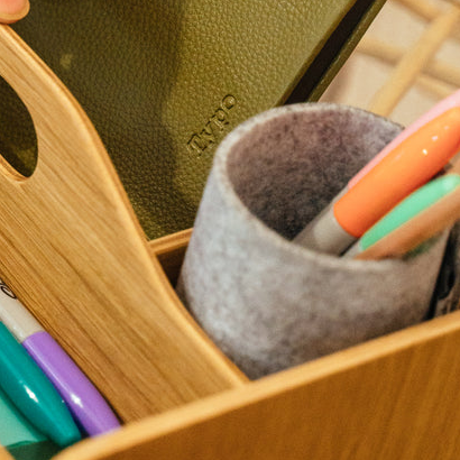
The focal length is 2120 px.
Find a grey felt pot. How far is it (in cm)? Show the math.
Position in the image: (285, 274)
Edge pixels: (264, 113), (330, 350)
Apparent size = sqrt((330 - 264)^2 + (350 - 113)^2) = 246 px
True size: about 7.7 cm
Distance = focal length * true size / apparent size = 2120 * 7.7 / 246 = 66.4 cm
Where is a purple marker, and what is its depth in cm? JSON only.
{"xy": [14, 315], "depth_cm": 72.2}
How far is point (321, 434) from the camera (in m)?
0.638
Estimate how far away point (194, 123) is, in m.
0.766
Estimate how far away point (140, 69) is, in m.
0.786
